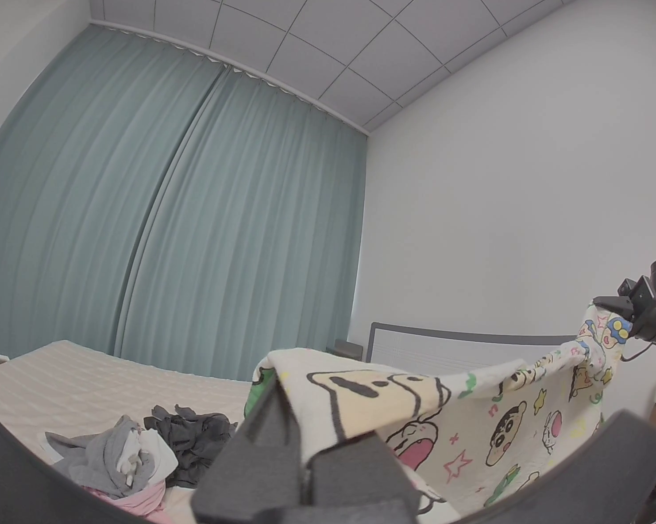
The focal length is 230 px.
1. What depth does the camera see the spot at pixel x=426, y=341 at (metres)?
1.358 m.
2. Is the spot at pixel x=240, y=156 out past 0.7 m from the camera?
Yes.
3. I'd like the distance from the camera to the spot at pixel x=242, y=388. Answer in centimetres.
111.1 cm.
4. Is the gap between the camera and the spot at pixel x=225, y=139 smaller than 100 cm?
No.
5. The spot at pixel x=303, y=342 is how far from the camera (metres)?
1.767 m.
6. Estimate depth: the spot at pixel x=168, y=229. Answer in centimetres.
126.8 cm.
